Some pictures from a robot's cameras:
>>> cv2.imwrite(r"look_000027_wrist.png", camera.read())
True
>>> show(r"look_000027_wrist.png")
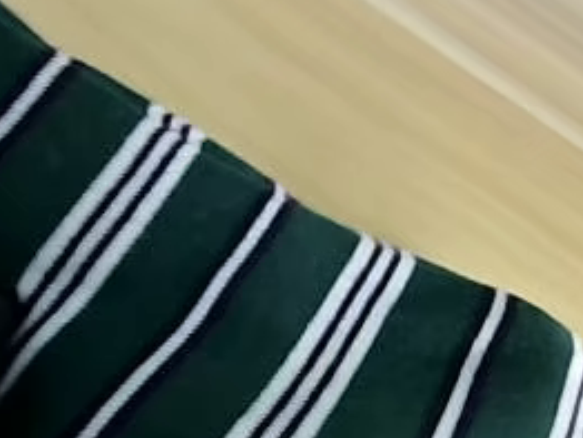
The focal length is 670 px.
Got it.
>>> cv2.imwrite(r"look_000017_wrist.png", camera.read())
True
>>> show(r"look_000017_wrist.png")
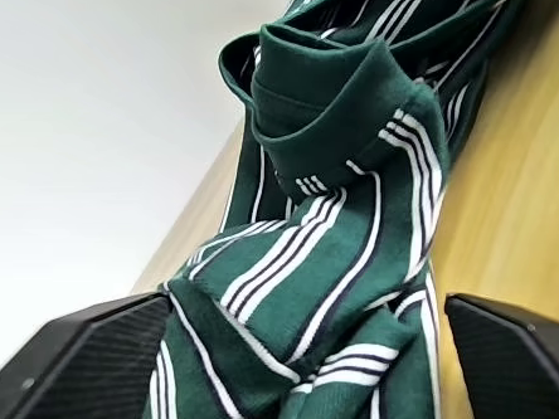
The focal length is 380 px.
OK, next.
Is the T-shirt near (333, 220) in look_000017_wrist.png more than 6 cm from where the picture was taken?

Yes

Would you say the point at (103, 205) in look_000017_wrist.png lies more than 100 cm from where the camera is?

No

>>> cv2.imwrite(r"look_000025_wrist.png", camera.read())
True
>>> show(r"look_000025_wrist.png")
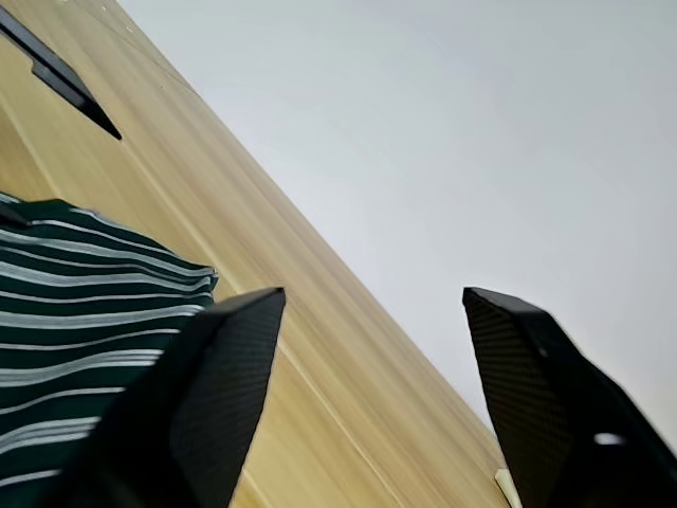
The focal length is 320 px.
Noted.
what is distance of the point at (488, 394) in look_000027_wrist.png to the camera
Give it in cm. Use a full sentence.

The point at (488, 394) in look_000027_wrist.png lies at roughly 11.5 cm from the camera.

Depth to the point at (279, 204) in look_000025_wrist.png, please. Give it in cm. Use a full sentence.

From where the picture was taken, the point at (279, 204) in look_000025_wrist.png is about 61.9 cm away.

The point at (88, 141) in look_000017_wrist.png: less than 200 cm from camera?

Yes

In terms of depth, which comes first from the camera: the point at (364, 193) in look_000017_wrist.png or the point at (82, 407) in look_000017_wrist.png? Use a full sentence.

Measured from the camera, the closer of the point at (364, 193) in look_000017_wrist.png and the point at (82, 407) in look_000017_wrist.png is the point at (82, 407) in look_000017_wrist.png.

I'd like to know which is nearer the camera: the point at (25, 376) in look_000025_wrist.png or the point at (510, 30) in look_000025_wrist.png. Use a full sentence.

Out of the point at (25, 376) in look_000025_wrist.png and the point at (510, 30) in look_000025_wrist.png, closest to the camera is the point at (25, 376) in look_000025_wrist.png.

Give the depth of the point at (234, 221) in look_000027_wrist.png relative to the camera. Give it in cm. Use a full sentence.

The point at (234, 221) in look_000027_wrist.png is at a depth of 11.8 cm.

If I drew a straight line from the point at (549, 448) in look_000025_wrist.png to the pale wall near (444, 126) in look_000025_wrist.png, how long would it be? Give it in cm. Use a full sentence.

The point at (549, 448) in look_000025_wrist.png and the pale wall near (444, 126) in look_000025_wrist.png are 59.5 cm apart.

